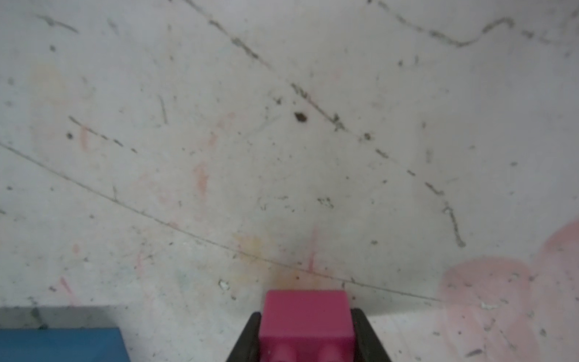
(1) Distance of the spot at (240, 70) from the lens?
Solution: 7.4 cm
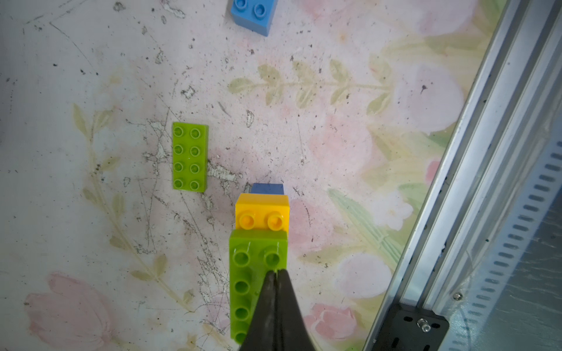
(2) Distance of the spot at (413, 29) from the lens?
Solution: 18.2 cm
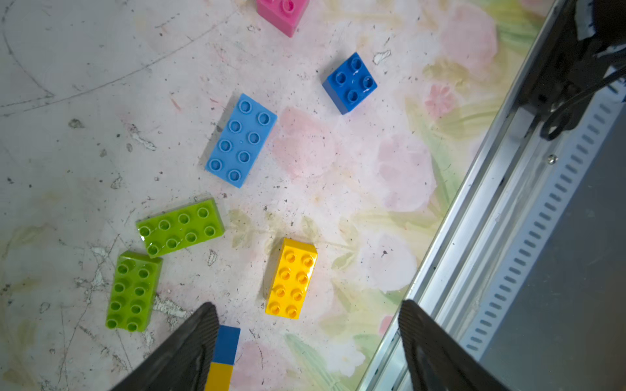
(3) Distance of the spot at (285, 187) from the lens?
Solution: 20.5 cm
